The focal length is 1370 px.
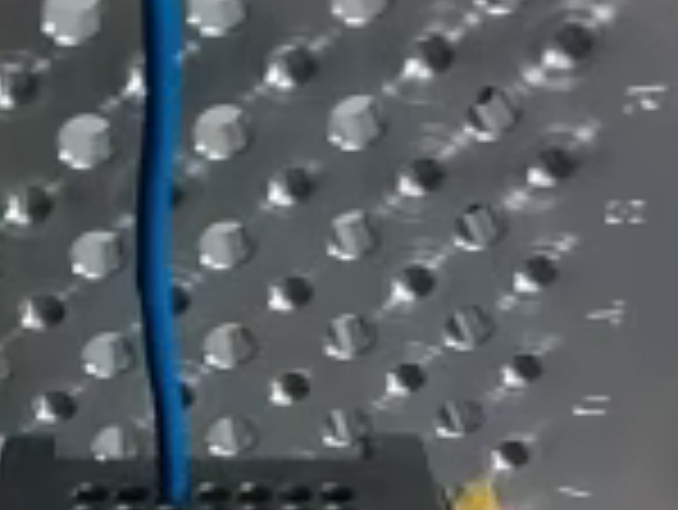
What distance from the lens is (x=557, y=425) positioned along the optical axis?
247 millimetres

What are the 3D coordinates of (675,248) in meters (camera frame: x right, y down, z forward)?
(0.054, -0.001, 0.229)

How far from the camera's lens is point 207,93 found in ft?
0.65

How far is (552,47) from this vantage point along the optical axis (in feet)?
0.67

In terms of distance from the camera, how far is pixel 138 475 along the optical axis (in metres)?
0.12

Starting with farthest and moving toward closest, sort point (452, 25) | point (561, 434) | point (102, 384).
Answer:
1. point (561, 434)
2. point (102, 384)
3. point (452, 25)

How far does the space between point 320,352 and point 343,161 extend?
3.6cm

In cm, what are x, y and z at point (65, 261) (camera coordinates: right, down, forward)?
(-4.2, 0.1, 21.1)

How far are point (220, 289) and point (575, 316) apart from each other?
0.06 meters

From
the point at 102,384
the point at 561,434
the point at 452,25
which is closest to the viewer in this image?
the point at 452,25

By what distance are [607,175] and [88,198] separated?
0.08 m

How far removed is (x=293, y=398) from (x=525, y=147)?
0.190 ft

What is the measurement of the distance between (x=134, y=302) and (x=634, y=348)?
0.283ft

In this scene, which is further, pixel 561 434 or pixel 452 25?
pixel 561 434

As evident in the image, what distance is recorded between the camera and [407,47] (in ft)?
0.66

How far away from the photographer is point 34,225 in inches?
8.11

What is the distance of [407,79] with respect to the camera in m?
0.20

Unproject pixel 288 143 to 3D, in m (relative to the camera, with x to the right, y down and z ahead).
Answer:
(-0.008, -0.017, 0.206)

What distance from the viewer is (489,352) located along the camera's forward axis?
0.23 metres

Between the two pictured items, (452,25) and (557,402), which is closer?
(452,25)

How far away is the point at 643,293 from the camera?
0.23m

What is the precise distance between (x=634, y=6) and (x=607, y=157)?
0.96 inches
